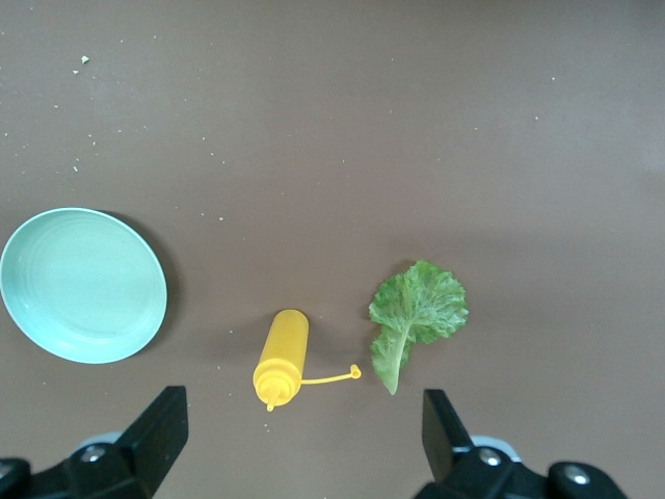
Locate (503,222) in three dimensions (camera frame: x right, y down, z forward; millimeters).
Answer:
(210, -35, 501)

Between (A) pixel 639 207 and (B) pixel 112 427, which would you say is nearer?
(A) pixel 639 207

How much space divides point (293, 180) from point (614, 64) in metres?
0.40

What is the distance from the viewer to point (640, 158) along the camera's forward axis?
1.595 feet

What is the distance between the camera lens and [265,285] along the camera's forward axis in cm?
51.4

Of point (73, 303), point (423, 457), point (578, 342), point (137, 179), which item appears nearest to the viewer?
point (137, 179)

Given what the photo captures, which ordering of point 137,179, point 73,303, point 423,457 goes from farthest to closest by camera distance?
point 423,457 > point 73,303 > point 137,179

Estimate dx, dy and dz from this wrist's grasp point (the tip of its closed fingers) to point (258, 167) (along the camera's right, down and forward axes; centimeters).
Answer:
(-8.1, -15.9, 31.5)

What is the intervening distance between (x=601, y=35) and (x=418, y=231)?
11.85 inches

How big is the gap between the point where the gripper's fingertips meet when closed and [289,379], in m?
0.23

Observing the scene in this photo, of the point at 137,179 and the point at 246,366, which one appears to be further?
the point at 246,366

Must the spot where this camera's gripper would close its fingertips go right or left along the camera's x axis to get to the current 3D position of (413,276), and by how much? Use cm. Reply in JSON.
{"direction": "right", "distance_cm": 10.6}

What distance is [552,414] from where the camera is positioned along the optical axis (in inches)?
22.37

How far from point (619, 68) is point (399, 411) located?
0.51 m

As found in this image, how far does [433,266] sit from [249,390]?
29.8 centimetres

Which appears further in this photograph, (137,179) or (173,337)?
(173,337)

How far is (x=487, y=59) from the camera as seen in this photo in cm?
45.6

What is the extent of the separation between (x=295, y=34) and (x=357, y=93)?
0.09 metres

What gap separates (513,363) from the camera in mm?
548

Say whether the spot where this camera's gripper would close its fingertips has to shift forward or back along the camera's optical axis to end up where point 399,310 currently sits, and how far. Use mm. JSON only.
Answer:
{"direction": "forward", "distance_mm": 345}

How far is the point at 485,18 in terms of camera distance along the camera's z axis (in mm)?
447

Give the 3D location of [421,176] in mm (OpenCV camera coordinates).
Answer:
(104, -91, 485)

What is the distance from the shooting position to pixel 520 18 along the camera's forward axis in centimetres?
44.7

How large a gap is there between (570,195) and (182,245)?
486mm

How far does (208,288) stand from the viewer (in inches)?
20.21

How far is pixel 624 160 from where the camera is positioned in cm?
48.6

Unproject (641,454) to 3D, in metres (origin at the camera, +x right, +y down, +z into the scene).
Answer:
(0.451, 0.300, 0.587)
